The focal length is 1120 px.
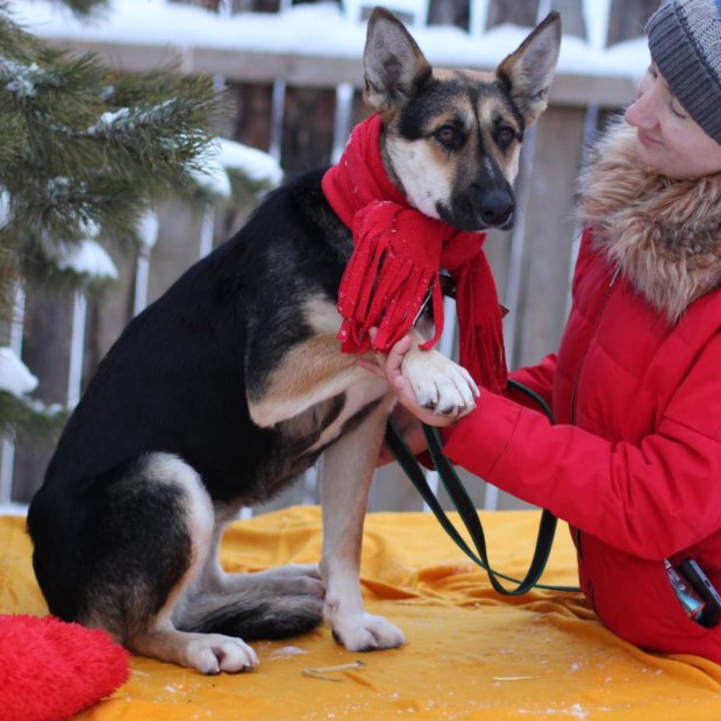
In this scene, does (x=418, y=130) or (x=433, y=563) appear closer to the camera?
(x=418, y=130)

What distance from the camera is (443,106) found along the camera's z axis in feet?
8.61

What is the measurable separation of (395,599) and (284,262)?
1140 millimetres

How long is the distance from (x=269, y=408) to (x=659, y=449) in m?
0.86

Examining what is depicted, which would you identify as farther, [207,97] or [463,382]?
[207,97]

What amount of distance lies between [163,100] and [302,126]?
6.31ft

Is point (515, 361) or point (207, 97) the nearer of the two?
point (207, 97)

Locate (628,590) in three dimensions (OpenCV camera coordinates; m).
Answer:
(0.60, 0.51, 2.51)

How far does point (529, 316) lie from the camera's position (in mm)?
4933

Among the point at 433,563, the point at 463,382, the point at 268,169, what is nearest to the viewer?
the point at 463,382

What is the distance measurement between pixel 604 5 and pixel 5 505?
341cm

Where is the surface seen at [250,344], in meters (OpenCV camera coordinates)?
(-0.25, -0.04, 2.57)

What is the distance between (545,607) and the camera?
9.92ft

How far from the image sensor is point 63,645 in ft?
7.20

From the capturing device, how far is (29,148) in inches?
114

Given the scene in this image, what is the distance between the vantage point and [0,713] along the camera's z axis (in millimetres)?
2050

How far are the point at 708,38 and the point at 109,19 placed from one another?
2949 mm

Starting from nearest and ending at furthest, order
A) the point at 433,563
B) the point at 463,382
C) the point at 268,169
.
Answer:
the point at 463,382 → the point at 433,563 → the point at 268,169

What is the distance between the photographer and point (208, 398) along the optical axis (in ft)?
8.59

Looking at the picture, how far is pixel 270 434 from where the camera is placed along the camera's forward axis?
2.67 metres

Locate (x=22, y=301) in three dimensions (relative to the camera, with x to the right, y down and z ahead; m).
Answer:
(-1.42, -0.25, 4.75)

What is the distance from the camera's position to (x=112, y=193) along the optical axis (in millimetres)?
3086

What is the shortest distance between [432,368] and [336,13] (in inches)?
115
